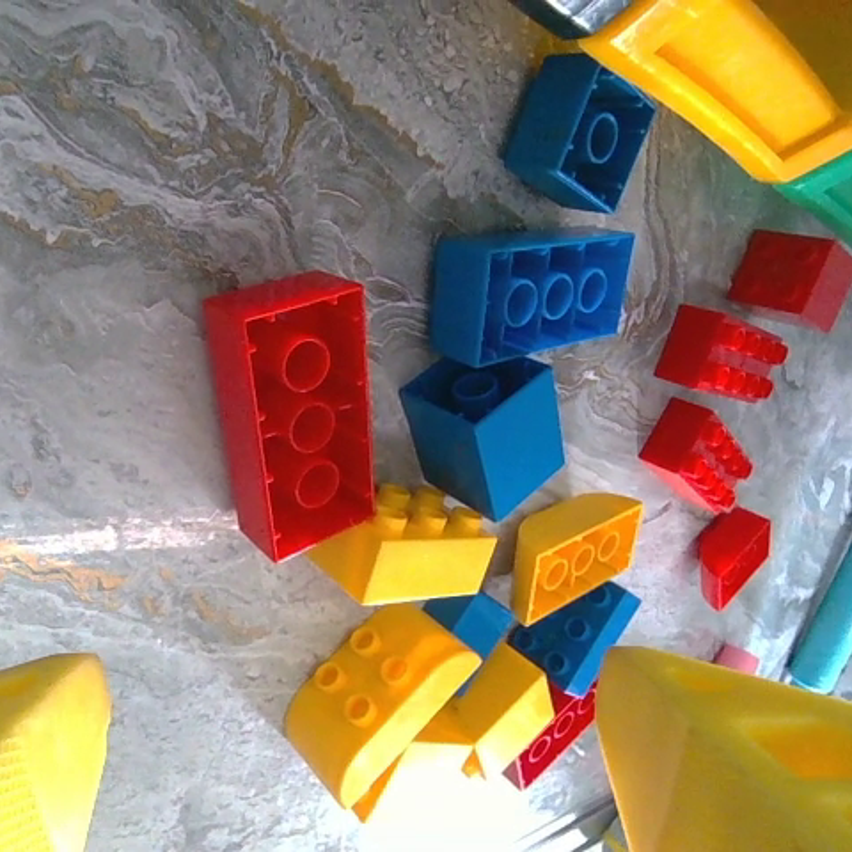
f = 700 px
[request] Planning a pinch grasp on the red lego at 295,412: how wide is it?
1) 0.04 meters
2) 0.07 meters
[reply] 1
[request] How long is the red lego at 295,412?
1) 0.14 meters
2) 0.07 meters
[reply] 2
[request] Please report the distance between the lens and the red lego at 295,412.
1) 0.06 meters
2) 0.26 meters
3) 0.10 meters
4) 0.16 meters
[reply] 4
